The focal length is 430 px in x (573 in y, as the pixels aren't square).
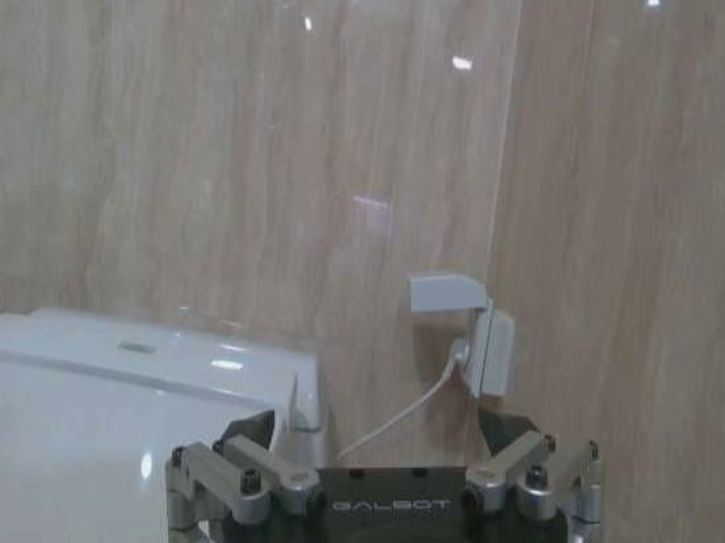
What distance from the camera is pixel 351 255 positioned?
766mm

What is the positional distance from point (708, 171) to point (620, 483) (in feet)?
0.634

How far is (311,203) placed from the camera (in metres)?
0.769

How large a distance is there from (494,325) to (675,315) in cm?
29.4

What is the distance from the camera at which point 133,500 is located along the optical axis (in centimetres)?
36.2

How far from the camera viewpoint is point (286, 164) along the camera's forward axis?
76.6 centimetres

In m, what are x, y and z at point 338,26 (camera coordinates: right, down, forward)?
(-0.044, -0.327, 0.763)

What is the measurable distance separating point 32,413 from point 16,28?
650 millimetres

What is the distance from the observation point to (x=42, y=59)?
74.5 cm

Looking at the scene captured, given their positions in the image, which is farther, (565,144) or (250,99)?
(250,99)

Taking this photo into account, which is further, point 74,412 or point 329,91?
point 329,91

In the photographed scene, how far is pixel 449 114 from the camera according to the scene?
2.496 ft

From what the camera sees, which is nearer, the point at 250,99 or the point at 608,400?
the point at 608,400

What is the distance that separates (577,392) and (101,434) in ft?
1.474

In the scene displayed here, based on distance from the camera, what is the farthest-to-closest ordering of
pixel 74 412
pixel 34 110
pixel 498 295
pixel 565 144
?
pixel 34 110
pixel 498 295
pixel 565 144
pixel 74 412

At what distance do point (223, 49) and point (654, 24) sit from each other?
2.126ft

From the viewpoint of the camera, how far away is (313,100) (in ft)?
2.512

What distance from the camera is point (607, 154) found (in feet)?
1.414

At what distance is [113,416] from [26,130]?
0.604 metres

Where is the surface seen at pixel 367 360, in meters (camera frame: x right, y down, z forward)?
(0.007, 0.120, 0.761)

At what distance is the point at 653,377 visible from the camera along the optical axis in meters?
0.324

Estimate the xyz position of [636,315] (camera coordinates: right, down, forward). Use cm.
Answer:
(23.1, 2.8, 35.4)

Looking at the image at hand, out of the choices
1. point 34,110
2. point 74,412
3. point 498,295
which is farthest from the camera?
point 34,110
